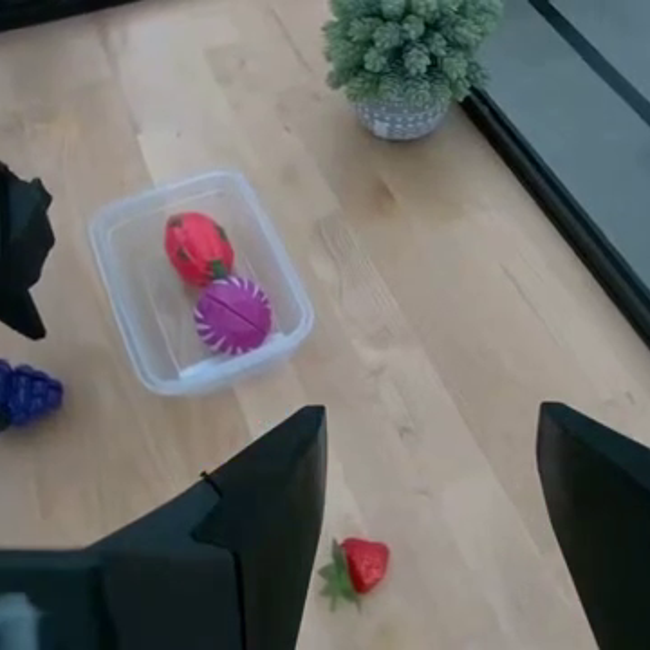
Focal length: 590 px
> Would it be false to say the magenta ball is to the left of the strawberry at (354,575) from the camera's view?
no
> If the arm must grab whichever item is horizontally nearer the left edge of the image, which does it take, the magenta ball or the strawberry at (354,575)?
the magenta ball
